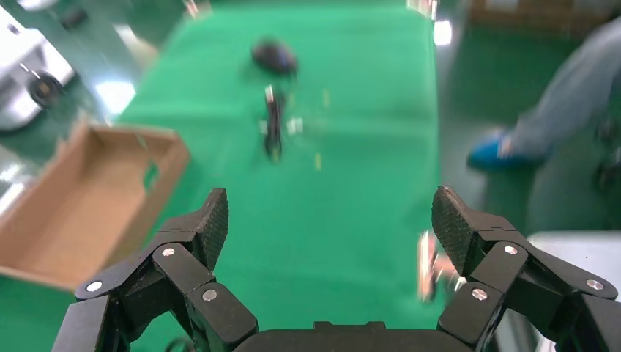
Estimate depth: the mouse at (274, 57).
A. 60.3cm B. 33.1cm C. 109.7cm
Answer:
A
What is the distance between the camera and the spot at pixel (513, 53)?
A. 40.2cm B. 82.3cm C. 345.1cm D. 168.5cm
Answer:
D
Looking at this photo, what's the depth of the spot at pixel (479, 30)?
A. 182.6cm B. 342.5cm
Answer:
A
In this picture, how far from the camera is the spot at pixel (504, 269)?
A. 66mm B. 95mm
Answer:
B
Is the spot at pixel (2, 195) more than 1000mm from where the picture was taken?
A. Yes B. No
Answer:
A
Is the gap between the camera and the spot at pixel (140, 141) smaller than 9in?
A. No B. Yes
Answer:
A
